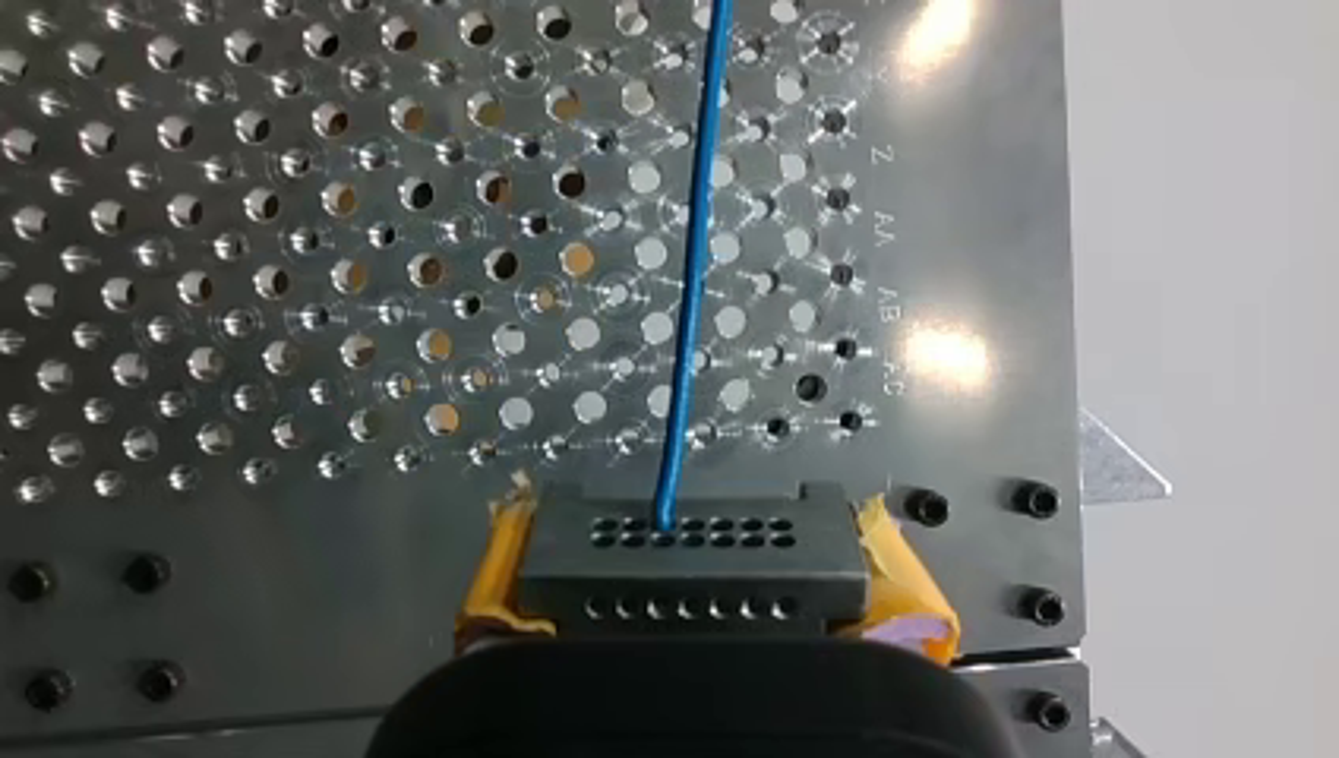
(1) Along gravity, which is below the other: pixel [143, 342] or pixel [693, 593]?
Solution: pixel [143, 342]
